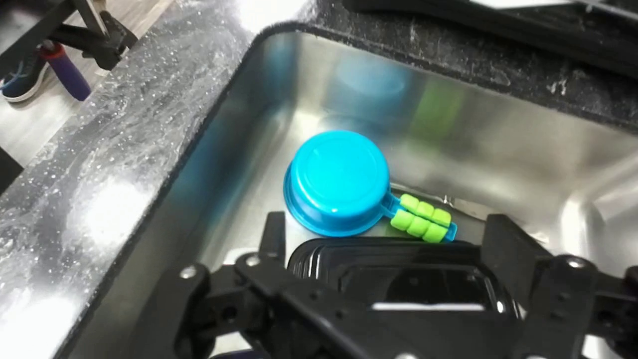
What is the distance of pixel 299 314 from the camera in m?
0.09

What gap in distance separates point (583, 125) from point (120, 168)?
1.322ft

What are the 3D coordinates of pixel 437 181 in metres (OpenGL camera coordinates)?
(0.140, 0.000, -0.432)

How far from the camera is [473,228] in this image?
0.41 metres

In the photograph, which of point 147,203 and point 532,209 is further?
point 532,209

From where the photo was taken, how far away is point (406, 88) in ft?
1.25

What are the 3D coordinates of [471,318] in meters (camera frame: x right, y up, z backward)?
(0.039, -0.035, -0.093)

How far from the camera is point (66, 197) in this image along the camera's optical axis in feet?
0.72

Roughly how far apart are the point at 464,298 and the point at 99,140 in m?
0.32

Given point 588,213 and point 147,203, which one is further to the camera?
point 588,213

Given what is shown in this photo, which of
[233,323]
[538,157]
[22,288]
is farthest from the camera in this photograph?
[538,157]

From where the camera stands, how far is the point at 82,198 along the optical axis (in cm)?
21.9

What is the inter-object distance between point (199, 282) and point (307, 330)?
35 mm

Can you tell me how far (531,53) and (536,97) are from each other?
0.06 metres

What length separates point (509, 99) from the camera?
35.4cm

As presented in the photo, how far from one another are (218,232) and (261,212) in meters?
0.05

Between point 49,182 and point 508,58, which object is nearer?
point 49,182

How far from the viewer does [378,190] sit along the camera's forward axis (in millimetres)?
363

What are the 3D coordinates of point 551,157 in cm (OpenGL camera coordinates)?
(25.2, 2.6, -39.6)

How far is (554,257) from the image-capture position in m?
0.12

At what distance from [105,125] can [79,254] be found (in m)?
0.09

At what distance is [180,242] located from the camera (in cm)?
30.6

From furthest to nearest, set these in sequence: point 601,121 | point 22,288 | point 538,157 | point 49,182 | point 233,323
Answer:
point 538,157 → point 601,121 → point 49,182 → point 22,288 → point 233,323
